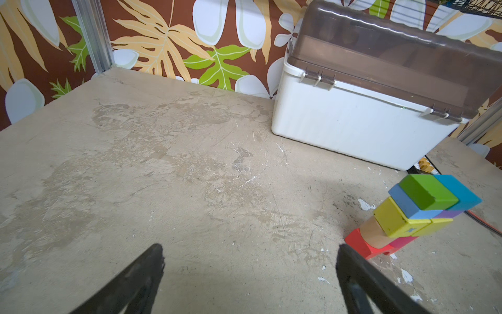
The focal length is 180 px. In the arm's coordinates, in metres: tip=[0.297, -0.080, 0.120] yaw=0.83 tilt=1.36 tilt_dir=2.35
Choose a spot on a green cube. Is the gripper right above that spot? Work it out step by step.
Green cube: pixel (426, 191)
Where the gripper would land: (222, 312)
Offset right in the image ≈ 0.160 m
Offset up in the image ≈ 0.059 m
Image right, in the arm's axes = (cos(yaw), sin(yaw)) = (cos(0.83), sin(0.83)) = (0.675, 0.738)
Image up, in the arm's axes = (-sin(yaw), cos(yaw)) = (-0.738, 0.675)
Move = offset right · image right + offset up · image up = 0.160 · (0.675, 0.738) + 0.059 · (-0.738, 0.675) = (0.064, 0.158) m
New position = tip + move = (0.297, -0.080) + (0.064, 0.158) = (0.361, 0.078) m
Distance to move = √(0.064² + 0.158²) = 0.170 m
Lined up (within 0.02 m)? 0.170 ≥ 0.02, so no
